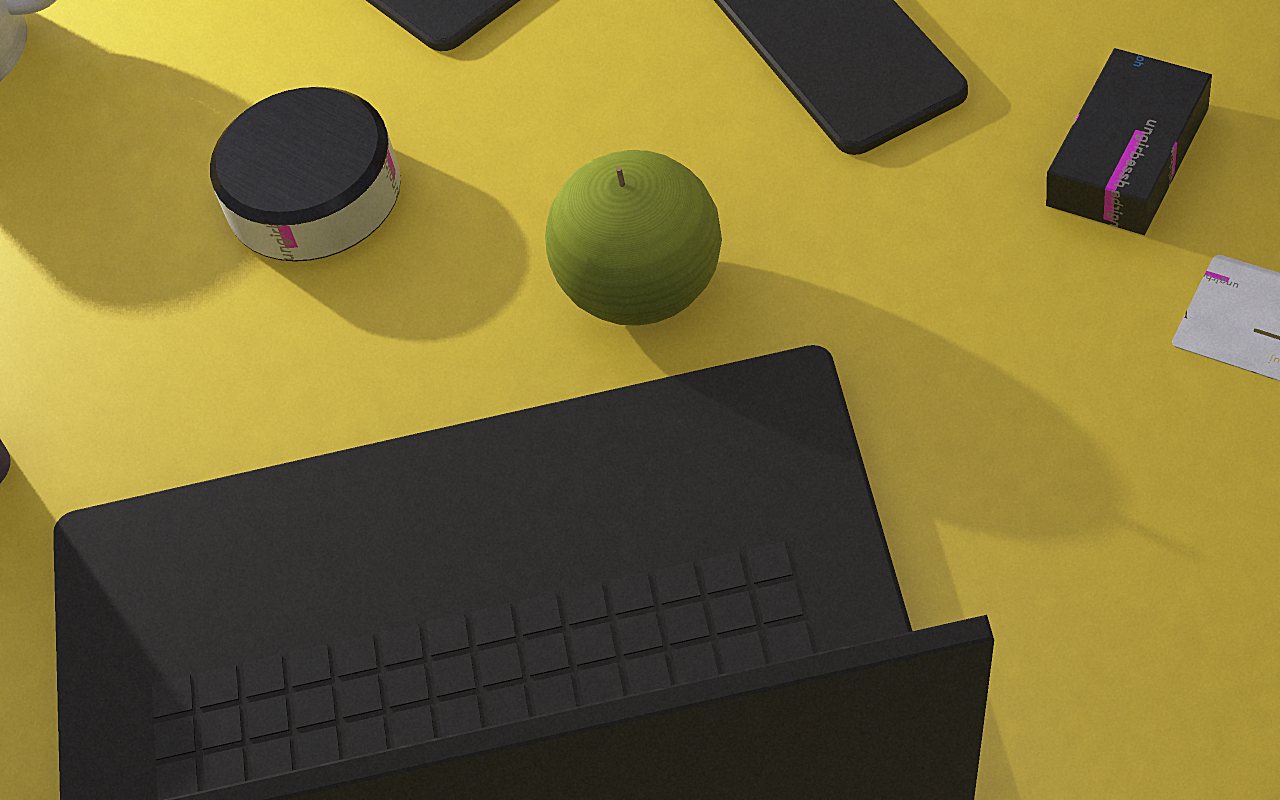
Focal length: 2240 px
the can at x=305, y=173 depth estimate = 103 centimeters
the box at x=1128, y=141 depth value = 99 centimeters
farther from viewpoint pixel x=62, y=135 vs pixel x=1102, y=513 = pixel x=62, y=135
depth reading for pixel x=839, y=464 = 93 centimeters
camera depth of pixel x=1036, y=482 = 92 centimeters
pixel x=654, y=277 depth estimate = 95 centimeters
